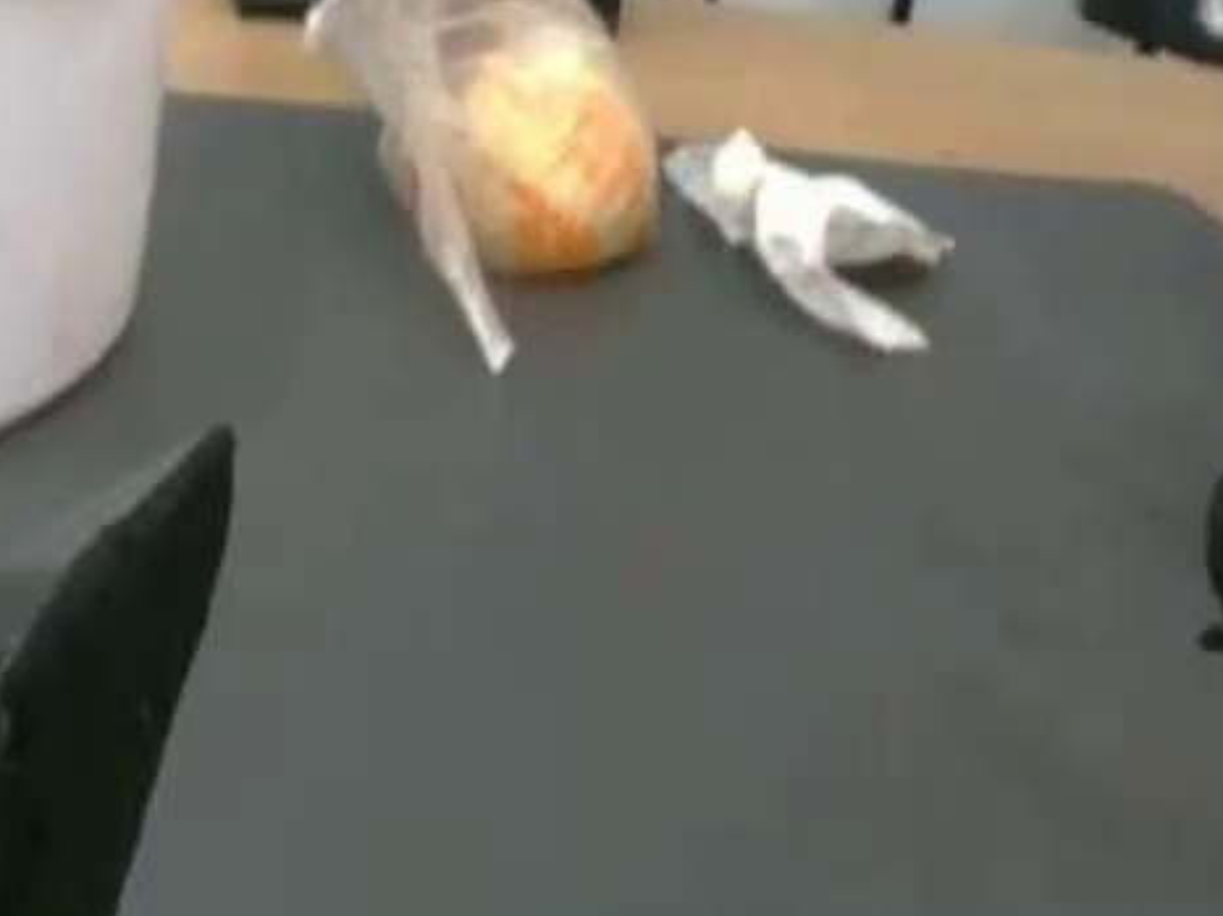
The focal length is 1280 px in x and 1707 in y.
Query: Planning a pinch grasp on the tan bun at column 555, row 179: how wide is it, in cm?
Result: 6.0
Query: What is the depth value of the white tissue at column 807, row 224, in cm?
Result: 42.2
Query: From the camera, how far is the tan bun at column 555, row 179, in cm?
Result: 39.0
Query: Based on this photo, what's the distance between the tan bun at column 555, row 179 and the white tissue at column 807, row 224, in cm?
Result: 8.8
